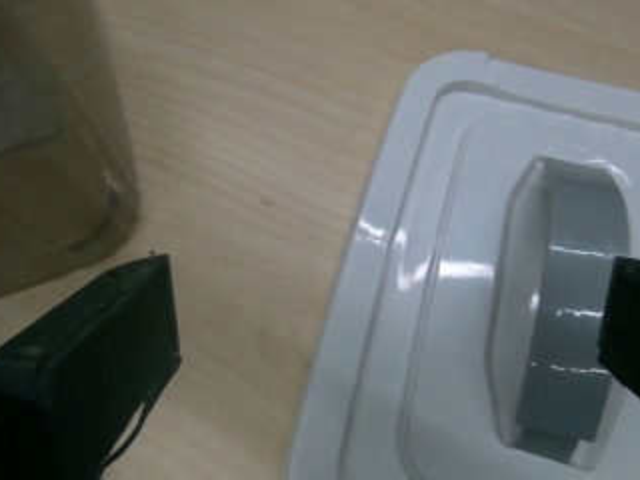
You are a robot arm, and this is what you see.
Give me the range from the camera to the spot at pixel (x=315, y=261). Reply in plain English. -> The range from the camera to the spot at pixel (x=315, y=261) is 0.187 m.
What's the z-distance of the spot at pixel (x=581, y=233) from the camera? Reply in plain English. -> The z-distance from the camera to the spot at pixel (x=581, y=233) is 0.138 m.
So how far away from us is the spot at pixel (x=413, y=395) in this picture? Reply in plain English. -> The z-distance from the camera to the spot at pixel (x=413, y=395) is 0.163 m.
